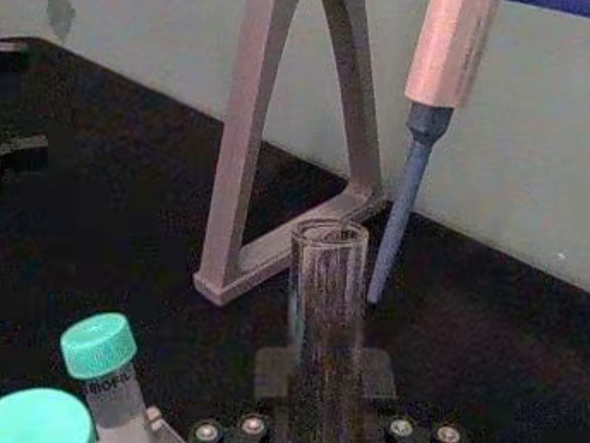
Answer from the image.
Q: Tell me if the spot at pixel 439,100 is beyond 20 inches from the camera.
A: no
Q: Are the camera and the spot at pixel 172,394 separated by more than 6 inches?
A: yes
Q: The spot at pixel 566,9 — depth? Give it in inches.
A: 10
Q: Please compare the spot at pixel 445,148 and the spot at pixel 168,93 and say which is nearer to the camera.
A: spot at pixel 445,148
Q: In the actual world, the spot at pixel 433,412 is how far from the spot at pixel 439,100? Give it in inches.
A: 7
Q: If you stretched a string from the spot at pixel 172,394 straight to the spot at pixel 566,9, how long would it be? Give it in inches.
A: 10
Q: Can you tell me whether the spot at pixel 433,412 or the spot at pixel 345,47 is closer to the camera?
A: spot at pixel 433,412
